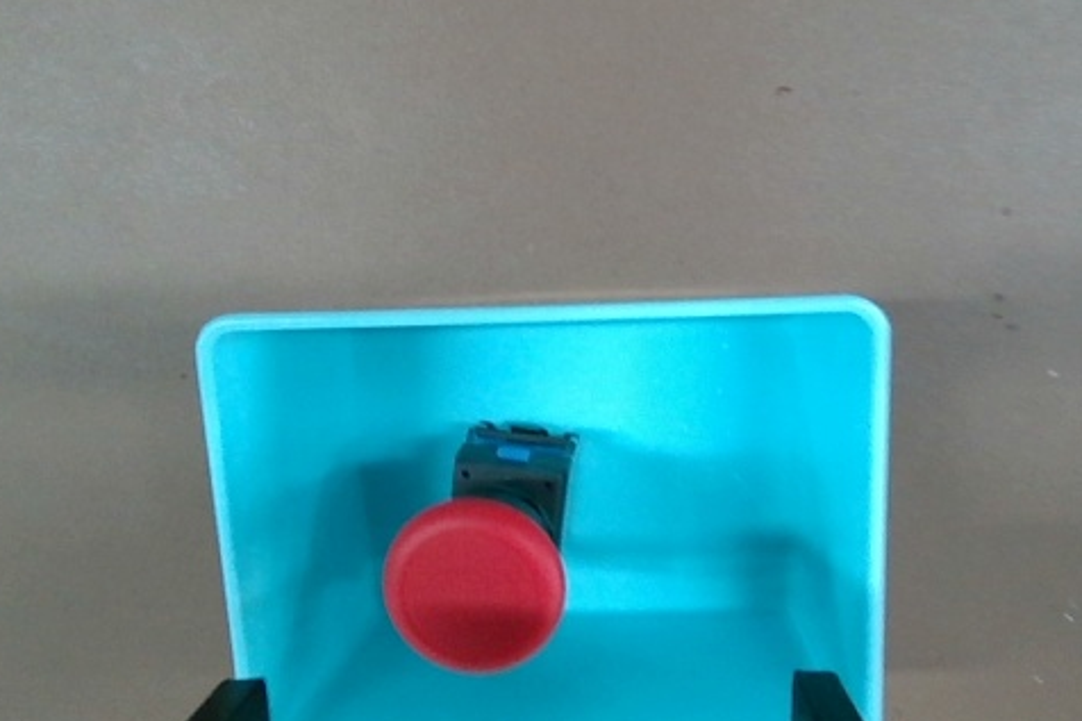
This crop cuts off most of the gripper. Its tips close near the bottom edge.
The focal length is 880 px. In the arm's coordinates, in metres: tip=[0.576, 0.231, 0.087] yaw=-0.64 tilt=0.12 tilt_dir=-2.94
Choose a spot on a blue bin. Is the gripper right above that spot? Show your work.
Blue bin: at (728, 494)
Going straight down, the gripper lands at: (550, 638)
Offset right in the image ≈ 0.042 m
Offset up in the image ≈ 0.007 m
Image right, in the arm's axes = (cos(yaw), sin(yaw)) = (cos(-0.64), sin(-0.64)) = (0.802, -0.597)
Image up, in the arm's axes = (-sin(yaw), cos(yaw)) = (0.597, 0.802)
Move = offset right × image right + offset up × image up = 0.042 × (0.802, -0.597) + 0.007 × (0.597, 0.802) = (0.038, -0.019) m
Goal = tip + move = (0.576, 0.231) + (0.038, -0.019) = (0.614, 0.212) m
Distance to move = √(0.038² + (-0.019)²) = 0.042 m
Lined up (within 0.02 m)? 0.042 ≥ 0.02, so no
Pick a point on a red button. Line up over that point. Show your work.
Red button: at (476, 569)
Going straight down, the gripper lands at: (550, 638)
Offset right in the image ≈ -0.016 m
Offset up in the image ≈ 0.016 m
Image right, in the arm's axes = (cos(yaw), sin(yaw)) = (cos(-0.64), sin(-0.64)) = (0.802, -0.597)
Image up, in the arm's axes = (-sin(yaw), cos(yaw)) = (0.597, 0.802)
Move = offset right × image right + offset up × image up = -0.016 × (0.802, -0.597) + 0.016 × (0.597, 0.802) = (-0.003, 0.022) m
Goal = tip + move = (0.576, 0.231) + (-0.003, 0.022) = (0.573, 0.253) m
Distance to move = √((-0.003)² + 0.022²) = 0.022 m
Lined up before moving (within 0.02 m)? 0.022 ≥ 0.02, so no
